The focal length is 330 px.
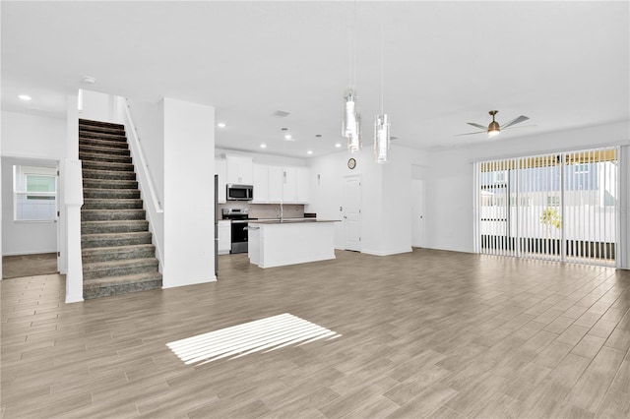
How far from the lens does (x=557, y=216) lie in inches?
276

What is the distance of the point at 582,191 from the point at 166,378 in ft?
26.2

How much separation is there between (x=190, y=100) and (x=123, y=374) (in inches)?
155

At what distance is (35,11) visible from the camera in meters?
2.74

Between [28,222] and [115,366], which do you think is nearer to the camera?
[115,366]

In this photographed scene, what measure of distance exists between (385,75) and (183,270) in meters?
4.02

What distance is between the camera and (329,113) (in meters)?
5.75

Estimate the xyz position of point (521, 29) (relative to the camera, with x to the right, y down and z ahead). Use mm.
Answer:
(1895, -1651, 3002)

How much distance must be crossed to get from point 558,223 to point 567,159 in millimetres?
1371

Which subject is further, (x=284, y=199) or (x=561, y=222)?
(x=284, y=199)

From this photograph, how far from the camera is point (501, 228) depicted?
7.93m

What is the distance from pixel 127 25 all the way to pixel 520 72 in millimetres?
4293

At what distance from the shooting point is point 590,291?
14.9ft

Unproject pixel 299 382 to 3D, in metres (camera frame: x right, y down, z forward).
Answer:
(-0.10, 1.17, 2.22)

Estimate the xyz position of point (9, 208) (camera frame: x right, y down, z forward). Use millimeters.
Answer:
(-7601, -37, 8125)

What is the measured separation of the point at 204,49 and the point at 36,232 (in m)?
8.12

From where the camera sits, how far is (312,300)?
419 cm

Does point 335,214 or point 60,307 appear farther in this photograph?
point 335,214

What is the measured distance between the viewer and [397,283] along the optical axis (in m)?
5.07

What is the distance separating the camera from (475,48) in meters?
3.37

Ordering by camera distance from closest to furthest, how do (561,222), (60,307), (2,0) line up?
(2,0) < (60,307) < (561,222)

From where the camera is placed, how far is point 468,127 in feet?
21.8

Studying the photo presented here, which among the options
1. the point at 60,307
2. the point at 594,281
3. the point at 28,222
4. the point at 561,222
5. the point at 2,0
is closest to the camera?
the point at 2,0
